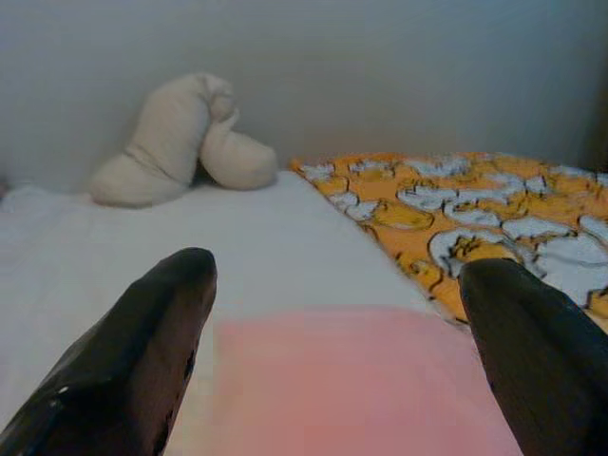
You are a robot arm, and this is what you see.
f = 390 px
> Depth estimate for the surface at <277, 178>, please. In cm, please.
115.7 cm.
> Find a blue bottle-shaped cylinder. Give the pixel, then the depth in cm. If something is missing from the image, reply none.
none
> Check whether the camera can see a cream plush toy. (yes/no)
Yes.
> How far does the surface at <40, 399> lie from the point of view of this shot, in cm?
5.6 cm.
